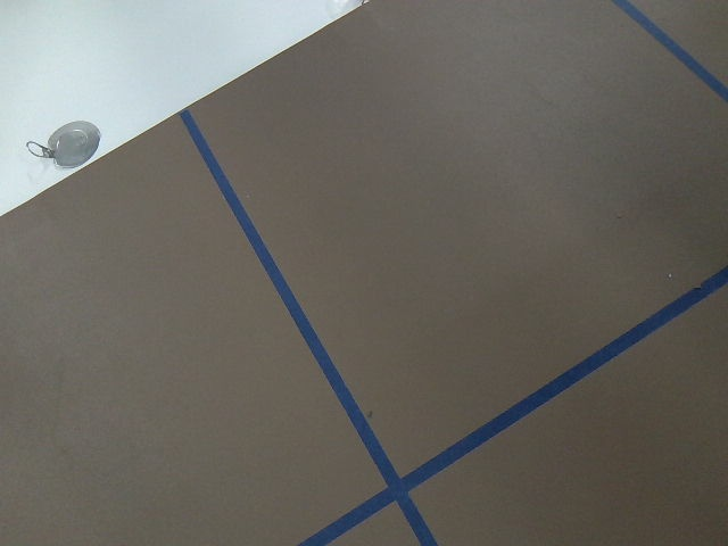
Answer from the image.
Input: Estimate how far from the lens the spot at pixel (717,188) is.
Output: around 0.417 m
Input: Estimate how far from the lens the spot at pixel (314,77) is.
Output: around 0.508 m
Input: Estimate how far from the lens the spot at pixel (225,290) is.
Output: around 0.448 m
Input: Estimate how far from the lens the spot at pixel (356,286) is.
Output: around 0.433 m
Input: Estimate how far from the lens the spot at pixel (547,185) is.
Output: around 0.438 m
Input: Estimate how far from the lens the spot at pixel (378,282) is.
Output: around 0.431 m
